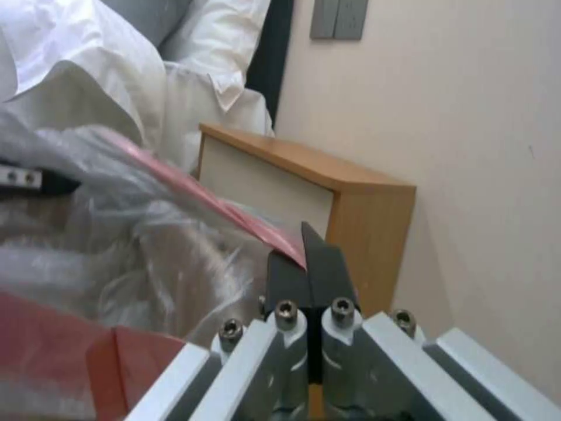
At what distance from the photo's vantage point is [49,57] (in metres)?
0.418

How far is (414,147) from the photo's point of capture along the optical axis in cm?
66.3

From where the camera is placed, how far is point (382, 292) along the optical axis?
651 millimetres

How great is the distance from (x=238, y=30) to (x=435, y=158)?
592 millimetres

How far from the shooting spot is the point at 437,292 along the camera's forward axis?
2.086ft

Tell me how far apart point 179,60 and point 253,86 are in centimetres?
23.0

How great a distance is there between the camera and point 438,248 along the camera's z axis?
63.2cm

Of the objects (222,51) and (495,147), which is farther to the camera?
(222,51)

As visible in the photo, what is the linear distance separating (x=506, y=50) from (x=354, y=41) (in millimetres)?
343

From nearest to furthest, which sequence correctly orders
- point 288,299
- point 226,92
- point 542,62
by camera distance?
1. point 288,299
2. point 542,62
3. point 226,92

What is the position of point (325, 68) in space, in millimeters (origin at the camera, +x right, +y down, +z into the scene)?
(130, -313, 826)

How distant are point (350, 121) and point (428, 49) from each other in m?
0.219

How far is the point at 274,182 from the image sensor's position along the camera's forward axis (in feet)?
1.646

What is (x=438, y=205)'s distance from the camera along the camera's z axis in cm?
63.0

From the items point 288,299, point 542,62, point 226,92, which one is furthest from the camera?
point 226,92

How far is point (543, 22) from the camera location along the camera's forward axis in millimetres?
508

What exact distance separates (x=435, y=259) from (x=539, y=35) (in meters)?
0.367

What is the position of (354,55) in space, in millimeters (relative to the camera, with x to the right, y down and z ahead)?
(198, -316, 764)

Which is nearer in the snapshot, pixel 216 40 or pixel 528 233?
pixel 528 233

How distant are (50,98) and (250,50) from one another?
0.529 meters

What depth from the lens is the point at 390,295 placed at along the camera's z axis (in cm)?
69.9

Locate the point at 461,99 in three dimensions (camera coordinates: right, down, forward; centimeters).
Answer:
(38.2, -17.8, 59.5)

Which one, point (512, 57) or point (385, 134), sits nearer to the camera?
point (512, 57)
